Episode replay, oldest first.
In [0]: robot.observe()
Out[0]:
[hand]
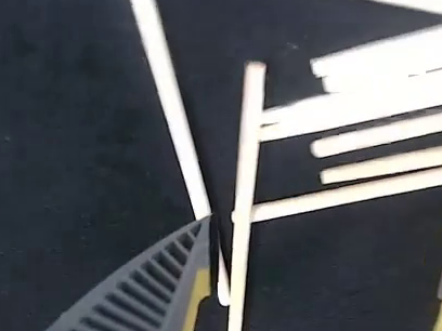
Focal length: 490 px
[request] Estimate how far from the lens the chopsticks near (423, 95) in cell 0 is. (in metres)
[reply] 0.144 m.
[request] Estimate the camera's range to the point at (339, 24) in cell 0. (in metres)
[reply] 0.138 m.
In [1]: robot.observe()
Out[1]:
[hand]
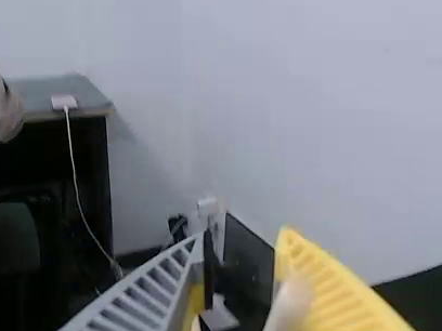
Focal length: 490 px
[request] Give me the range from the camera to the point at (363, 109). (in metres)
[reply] 0.878 m.
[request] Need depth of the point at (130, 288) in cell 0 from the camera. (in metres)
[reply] 0.102 m.
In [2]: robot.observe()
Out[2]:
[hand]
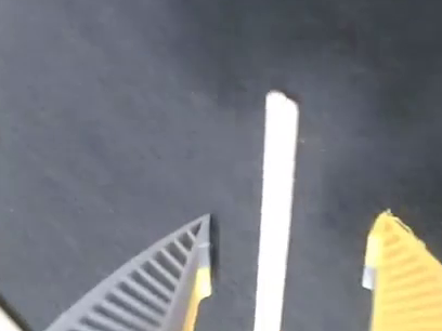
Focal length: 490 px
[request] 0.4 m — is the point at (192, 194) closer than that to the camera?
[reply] Yes.
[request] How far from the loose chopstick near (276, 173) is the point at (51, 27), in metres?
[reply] 0.084 m.
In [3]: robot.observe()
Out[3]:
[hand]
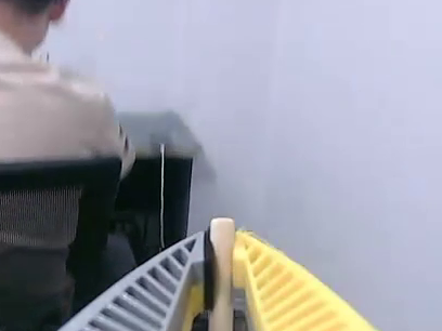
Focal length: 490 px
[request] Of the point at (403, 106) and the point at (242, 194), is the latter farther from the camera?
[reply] Yes.
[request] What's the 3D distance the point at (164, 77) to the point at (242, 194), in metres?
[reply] 0.499 m.
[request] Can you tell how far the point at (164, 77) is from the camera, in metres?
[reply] 1.671 m.
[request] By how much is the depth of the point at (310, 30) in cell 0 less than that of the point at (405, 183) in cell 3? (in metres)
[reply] 0.892 m.
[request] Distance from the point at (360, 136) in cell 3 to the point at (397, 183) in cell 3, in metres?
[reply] 0.164 m.
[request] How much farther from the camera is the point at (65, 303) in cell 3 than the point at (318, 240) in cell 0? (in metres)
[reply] 0.574 m.
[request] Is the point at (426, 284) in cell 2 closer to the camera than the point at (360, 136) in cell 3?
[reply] Yes.
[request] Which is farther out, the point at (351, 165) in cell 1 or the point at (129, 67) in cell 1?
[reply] The point at (129, 67) in cell 1.
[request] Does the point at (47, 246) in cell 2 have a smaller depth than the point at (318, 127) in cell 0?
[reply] No.
